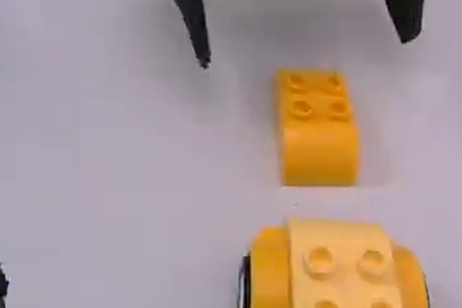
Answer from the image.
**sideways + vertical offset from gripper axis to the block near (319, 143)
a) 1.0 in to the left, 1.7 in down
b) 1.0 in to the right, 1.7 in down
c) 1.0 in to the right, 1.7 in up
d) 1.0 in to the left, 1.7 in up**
b) 1.0 in to the right, 1.7 in down

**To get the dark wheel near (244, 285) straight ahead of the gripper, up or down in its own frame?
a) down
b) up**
a) down

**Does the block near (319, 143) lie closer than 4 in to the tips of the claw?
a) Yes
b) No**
b) No

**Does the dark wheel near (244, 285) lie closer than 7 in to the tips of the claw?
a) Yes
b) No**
a) Yes

